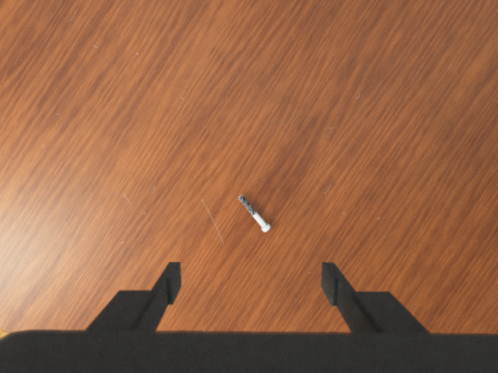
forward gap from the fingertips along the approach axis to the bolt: 0.147 m.
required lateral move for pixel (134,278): Left.
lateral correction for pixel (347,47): Right.
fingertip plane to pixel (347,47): 0.183 m.
